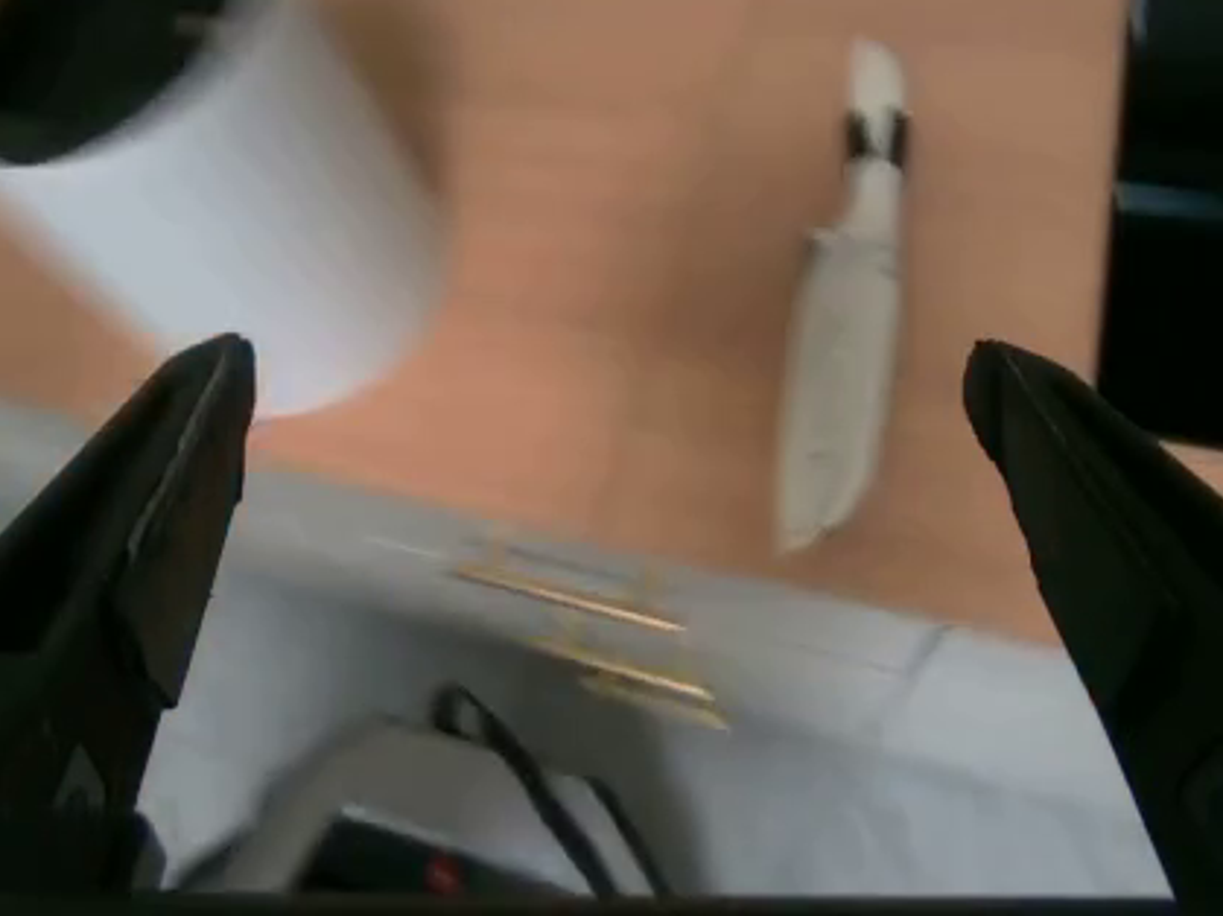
(1) Would you mind estimating how wide the knife at (845, 304) is?
[A] 5 centimetres
[B] 3 centimetres
[C] 2 centimetres
Solution: [A] 5 centimetres
(2) Distance from camera: which is greater, the knife at (845, 304) or the holder at (188, 144)?
[A] the knife
[B] the holder
Solution: [A] the knife
(3) Work out how far the knife at (845, 304) is from the holder at (188, 144).
[A] 55 centimetres
[B] 30 centimetres
Solution: [B] 30 centimetres
